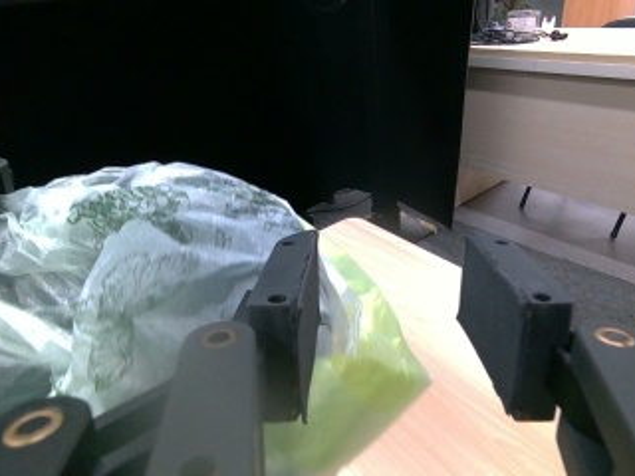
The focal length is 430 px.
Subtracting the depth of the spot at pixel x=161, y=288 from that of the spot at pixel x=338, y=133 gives 1.7 metres.
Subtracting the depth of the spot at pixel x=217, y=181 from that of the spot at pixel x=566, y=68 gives 1.1 metres.
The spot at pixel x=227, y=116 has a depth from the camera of 1.5 metres.
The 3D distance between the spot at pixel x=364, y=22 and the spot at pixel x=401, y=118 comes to 0.4 metres.
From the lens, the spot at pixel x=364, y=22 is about 1.5 metres away.
